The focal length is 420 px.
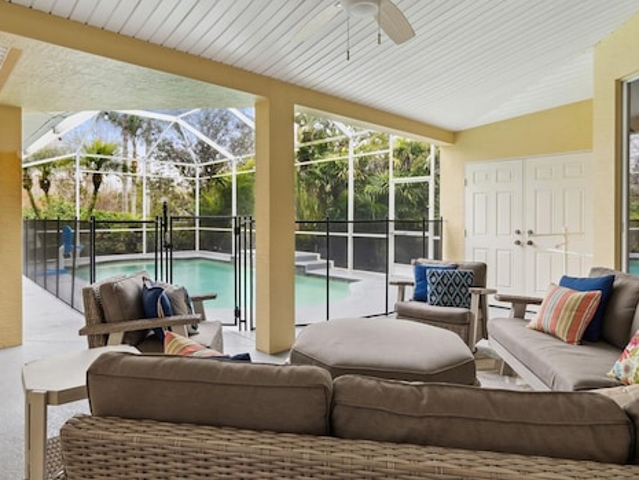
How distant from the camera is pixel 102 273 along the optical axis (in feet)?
31.6

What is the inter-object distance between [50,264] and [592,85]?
8.16 m

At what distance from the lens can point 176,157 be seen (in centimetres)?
1220

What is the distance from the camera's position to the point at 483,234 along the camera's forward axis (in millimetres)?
6496

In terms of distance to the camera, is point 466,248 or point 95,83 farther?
point 466,248

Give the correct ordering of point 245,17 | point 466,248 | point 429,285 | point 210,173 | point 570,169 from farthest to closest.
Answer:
1. point 210,173
2. point 466,248
3. point 570,169
4. point 429,285
5. point 245,17

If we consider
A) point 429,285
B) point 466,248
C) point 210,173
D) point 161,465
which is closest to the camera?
point 161,465

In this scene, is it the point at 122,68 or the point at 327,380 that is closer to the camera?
the point at 327,380

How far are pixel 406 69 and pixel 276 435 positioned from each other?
3.85 meters

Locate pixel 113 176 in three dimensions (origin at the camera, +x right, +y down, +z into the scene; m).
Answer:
(-5.54, -1.70, 10.95)

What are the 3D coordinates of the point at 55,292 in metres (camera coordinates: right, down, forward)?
(-4.32, 0.85, 6.67)

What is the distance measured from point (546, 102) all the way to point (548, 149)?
0.60m

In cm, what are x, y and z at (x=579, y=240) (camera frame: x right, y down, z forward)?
(323, -1, 558)

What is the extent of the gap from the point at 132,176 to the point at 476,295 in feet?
33.4

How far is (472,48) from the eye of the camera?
3903 millimetres

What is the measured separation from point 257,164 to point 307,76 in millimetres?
959

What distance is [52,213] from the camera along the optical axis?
10.1 metres

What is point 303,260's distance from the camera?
1017 centimetres

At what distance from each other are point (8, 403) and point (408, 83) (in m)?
4.44

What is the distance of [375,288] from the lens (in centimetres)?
788

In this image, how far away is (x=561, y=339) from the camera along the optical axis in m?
2.96

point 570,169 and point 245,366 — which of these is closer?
point 245,366

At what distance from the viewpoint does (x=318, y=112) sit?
179 inches
